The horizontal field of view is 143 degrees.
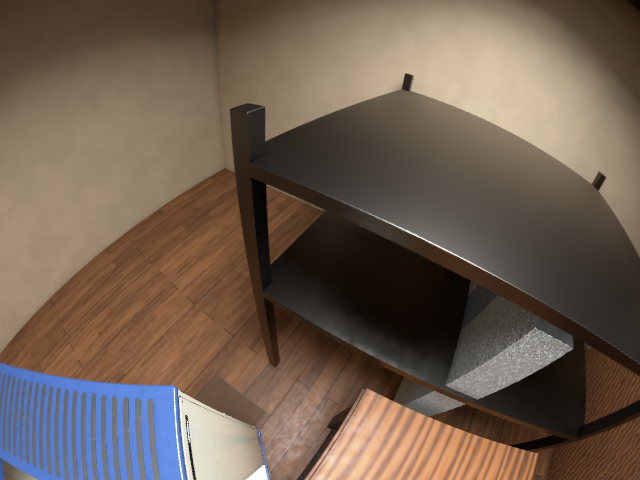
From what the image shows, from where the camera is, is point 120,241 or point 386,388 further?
point 120,241

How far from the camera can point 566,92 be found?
1011 millimetres

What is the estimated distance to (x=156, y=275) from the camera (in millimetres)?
2150

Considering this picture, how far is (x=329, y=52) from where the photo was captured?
1.852 meters

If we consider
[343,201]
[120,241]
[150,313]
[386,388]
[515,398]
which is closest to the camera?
[343,201]

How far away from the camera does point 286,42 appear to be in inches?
77.07

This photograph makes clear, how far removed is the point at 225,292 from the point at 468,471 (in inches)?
85.02

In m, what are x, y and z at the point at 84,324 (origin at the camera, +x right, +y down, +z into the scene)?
(-2.230, 0.800, 1.614)

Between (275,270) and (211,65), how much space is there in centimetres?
288.1

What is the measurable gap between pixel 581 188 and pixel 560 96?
75.2 centimetres

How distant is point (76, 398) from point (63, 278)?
9.219 ft

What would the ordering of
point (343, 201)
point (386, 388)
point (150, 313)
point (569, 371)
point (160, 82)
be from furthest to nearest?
point (160, 82), point (150, 313), point (386, 388), point (569, 371), point (343, 201)

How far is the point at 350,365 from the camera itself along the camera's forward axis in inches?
70.83

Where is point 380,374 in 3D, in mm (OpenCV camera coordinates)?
(465, 1035, 1757)

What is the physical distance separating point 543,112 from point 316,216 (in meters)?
2.533

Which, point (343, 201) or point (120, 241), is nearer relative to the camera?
point (343, 201)

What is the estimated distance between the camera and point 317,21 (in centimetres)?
169.4

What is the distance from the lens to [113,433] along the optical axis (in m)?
0.257

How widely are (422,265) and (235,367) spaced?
58.71 inches

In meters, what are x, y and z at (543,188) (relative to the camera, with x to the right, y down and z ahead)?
(0.925, -0.213, 0.766)

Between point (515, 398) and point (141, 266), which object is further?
point (141, 266)

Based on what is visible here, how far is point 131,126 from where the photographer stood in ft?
6.526

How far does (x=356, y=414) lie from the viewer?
85.1 cm
